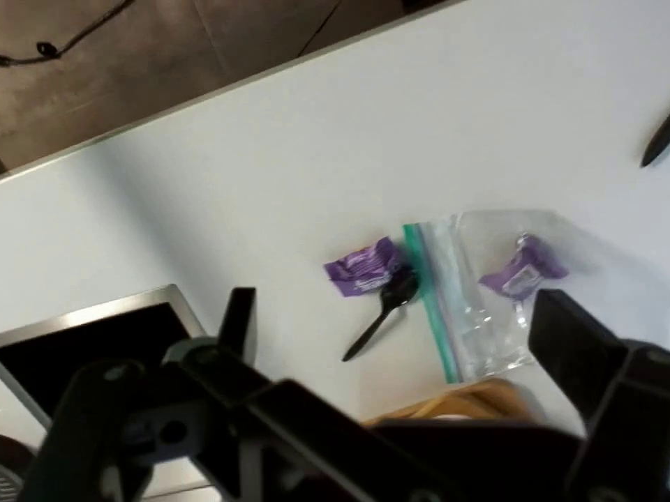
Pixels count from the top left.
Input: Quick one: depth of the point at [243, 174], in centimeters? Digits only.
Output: 44
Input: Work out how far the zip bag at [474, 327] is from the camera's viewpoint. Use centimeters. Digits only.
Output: 50
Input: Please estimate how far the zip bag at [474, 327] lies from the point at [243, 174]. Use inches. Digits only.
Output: 10
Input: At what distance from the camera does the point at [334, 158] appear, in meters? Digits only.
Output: 0.42
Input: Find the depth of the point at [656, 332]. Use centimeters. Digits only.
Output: 49
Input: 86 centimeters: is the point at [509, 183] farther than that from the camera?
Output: No.
